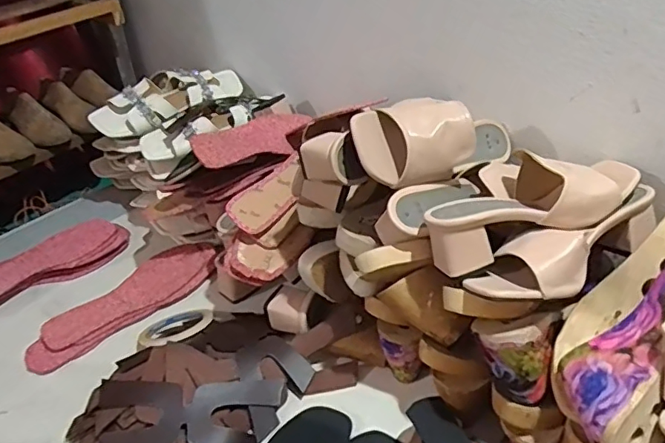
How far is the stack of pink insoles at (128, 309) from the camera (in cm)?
79.9
